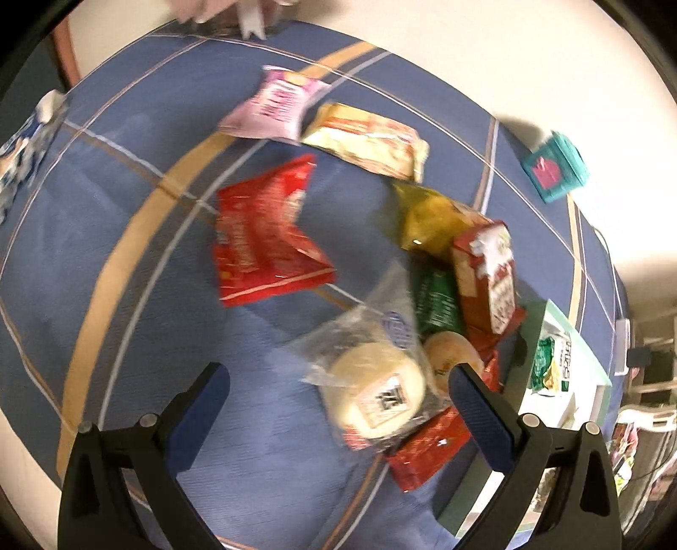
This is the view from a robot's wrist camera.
From the lens, the spot at 389,329 is about 120 millimetres away.
The distance between the camera and the spot at 339,395 comes out to 125 millimetres.
From the camera's viewpoint, the farther of the wrapped round bun near 377,391 and the spot at 239,366 is the spot at 239,366.
Of the red packet near 262,241 and the pink packet near 277,106, the more distant from the viewpoint is the pink packet.
The distance between the lens and the yellow packet near 432,216 is 160 millimetres.
